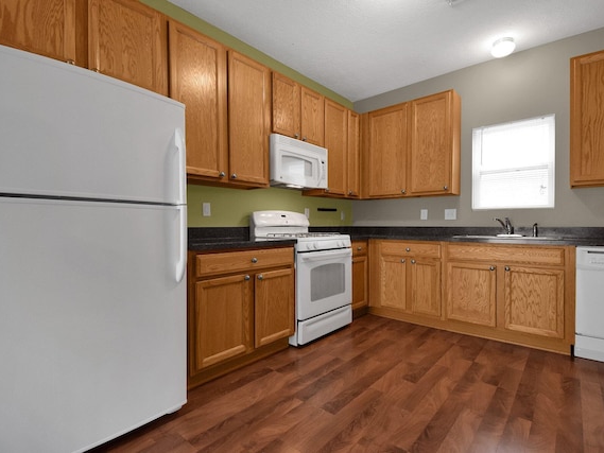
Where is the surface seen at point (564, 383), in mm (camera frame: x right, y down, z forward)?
(1696, 1016, 1990)

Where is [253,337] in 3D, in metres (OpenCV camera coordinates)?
(-0.36, 0.82, 2.32)

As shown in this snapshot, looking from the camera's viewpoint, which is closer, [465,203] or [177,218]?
[177,218]

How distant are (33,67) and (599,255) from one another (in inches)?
138

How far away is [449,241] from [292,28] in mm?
2386

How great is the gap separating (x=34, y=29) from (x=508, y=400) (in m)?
3.29

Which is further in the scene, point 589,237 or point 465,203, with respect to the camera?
point 465,203

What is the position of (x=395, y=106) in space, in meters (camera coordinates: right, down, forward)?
(1.09, -1.39, 3.61)

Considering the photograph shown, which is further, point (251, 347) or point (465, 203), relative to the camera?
point (465, 203)

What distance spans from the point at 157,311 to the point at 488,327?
2730 mm

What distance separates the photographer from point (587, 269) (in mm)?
2333

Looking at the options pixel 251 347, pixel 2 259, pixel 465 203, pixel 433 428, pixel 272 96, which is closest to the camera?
pixel 2 259

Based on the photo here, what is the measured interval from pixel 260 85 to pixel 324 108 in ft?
3.01

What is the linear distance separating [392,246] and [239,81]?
7.20 feet

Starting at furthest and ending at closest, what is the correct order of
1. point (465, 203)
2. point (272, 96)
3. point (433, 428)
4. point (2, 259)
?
1. point (465, 203)
2. point (272, 96)
3. point (433, 428)
4. point (2, 259)

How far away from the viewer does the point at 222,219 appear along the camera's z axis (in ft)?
9.22

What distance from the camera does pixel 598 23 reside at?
8.47 feet

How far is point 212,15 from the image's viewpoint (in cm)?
253

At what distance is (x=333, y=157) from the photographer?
3.58 metres

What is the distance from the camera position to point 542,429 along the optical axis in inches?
60.9

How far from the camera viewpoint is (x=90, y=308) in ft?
4.44

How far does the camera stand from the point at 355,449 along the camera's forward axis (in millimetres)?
1441

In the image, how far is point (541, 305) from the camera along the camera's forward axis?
2.53m
